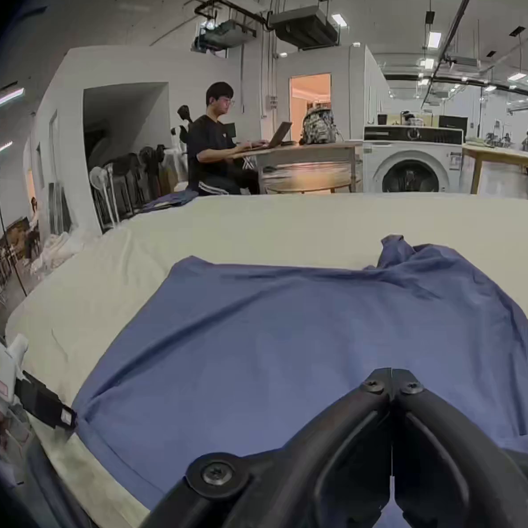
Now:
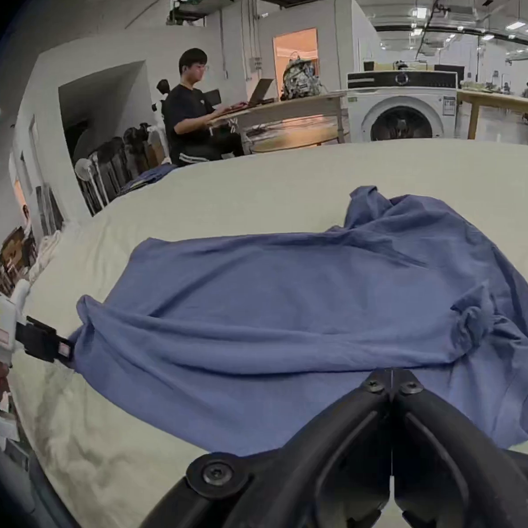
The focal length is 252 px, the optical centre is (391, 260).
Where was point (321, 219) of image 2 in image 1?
[354, 259]
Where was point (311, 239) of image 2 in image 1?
[350, 275]
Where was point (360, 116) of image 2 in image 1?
[374, 167]
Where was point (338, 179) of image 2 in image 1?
[366, 227]
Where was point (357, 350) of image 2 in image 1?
[396, 358]
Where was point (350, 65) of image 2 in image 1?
[361, 113]
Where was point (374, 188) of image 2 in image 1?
[401, 237]
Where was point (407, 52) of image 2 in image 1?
[414, 101]
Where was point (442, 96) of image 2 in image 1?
[449, 152]
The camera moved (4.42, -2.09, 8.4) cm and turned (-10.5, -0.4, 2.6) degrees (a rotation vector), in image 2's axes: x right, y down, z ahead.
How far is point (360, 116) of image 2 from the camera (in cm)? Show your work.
Match in image 1: (374, 167)
Lens distortion: too large to triangulate
Depth by eye ≈ 123.4 cm
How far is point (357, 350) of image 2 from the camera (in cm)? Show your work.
Match in image 1: (396, 358)
Lens distortion: too large to triangulate
Depth by eye ≈ 23.0 cm
